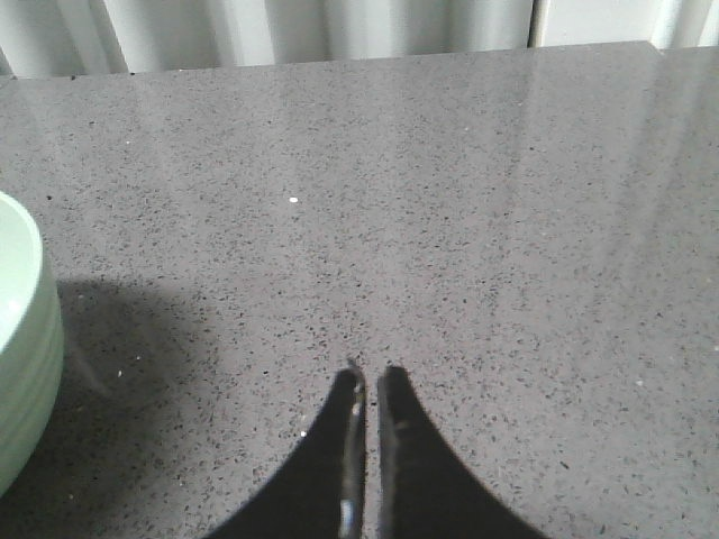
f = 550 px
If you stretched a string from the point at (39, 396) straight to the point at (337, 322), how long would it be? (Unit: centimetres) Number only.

14.7

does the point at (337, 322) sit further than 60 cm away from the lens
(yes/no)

No.

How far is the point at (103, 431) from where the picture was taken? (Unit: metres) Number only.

0.265

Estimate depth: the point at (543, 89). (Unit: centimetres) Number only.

50.6

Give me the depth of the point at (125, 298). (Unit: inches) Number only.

13.1

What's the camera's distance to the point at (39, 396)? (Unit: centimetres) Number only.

21.1

